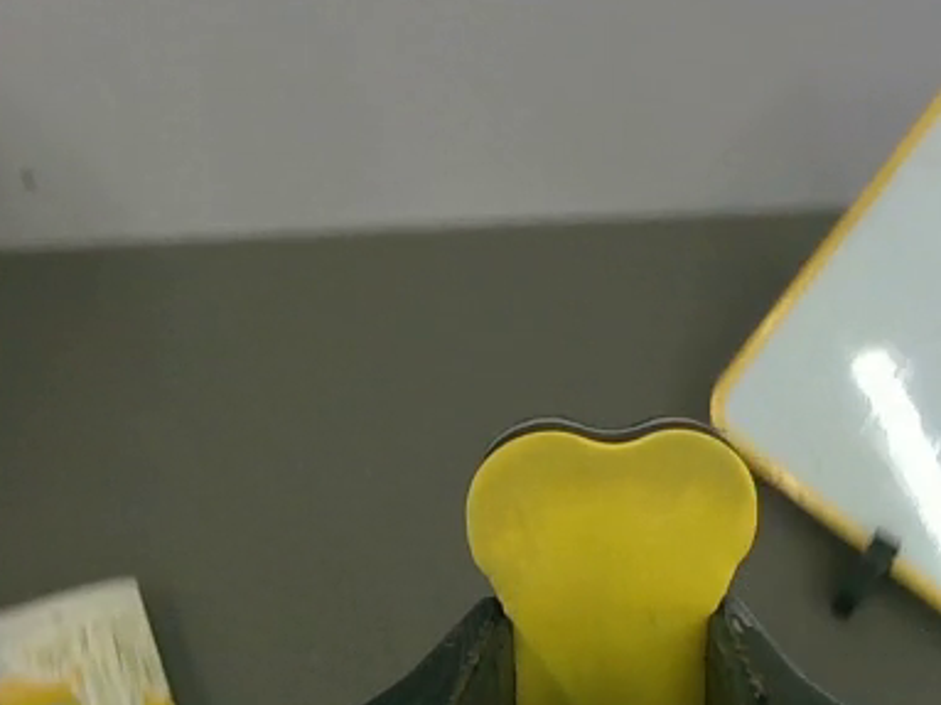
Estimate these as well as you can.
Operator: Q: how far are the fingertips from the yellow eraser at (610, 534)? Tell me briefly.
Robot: I'd put it at 2.3 cm.
